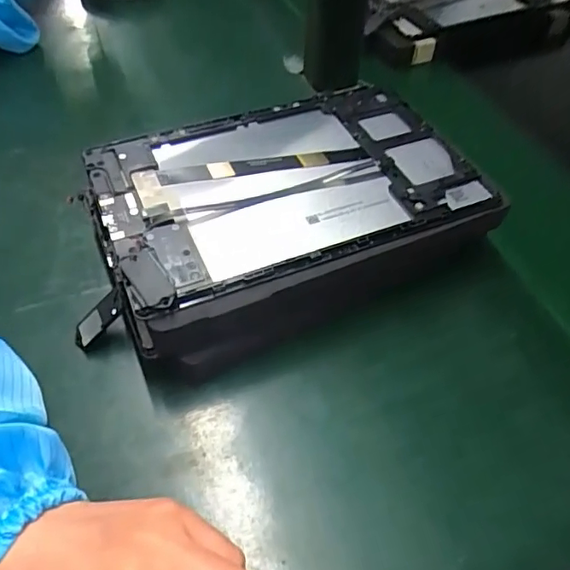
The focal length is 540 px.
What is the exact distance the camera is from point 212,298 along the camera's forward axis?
0.294m

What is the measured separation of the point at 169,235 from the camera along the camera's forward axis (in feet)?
1.023

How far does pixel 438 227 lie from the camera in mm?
334

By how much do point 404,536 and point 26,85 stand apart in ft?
1.822

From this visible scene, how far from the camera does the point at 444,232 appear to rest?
336 mm

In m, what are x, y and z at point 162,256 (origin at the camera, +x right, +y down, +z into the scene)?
(-0.069, -0.016, 0.302)

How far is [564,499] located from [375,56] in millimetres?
438

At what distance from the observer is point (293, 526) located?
272mm

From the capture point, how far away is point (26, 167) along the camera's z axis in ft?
1.437

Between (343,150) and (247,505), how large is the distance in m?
0.241

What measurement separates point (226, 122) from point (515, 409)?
0.269 metres

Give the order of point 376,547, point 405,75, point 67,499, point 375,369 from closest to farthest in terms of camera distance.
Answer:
point 67,499 → point 376,547 → point 375,369 → point 405,75

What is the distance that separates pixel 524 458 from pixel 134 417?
217 millimetres

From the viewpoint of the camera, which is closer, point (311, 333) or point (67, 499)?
point (67, 499)

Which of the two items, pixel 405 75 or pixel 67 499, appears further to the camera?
pixel 405 75

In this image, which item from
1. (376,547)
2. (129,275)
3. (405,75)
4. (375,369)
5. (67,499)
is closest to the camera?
(67,499)

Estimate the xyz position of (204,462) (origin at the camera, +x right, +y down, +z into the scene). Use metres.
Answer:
(-0.044, 0.096, 0.289)

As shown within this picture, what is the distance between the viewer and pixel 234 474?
0.287 m

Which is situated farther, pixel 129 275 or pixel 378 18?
pixel 378 18

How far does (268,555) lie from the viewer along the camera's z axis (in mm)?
261

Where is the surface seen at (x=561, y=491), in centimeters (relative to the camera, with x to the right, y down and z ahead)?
(14.6, 10.9, 28.2)

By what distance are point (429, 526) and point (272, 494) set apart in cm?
8.2

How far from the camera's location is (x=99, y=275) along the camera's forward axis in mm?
361
